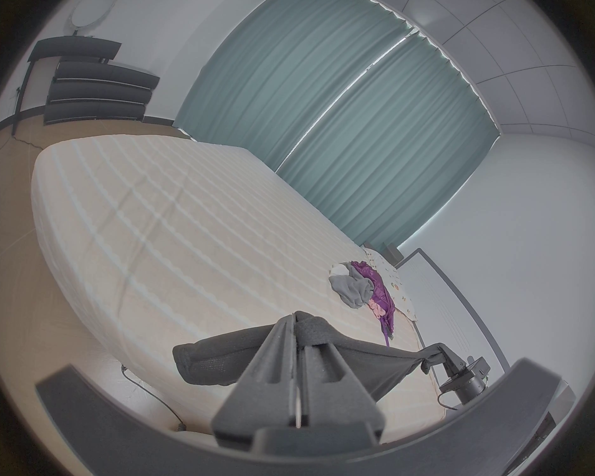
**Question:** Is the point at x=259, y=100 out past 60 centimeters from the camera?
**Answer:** Yes.

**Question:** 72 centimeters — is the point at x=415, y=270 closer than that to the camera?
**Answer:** No.

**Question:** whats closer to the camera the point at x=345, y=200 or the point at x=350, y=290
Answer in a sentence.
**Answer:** Between the point at x=345, y=200 and the point at x=350, y=290, the one that comes first in depth is the point at x=350, y=290.

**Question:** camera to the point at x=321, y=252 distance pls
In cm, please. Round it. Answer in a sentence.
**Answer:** Measured from the camera, the point at x=321, y=252 is 84 centimeters away.

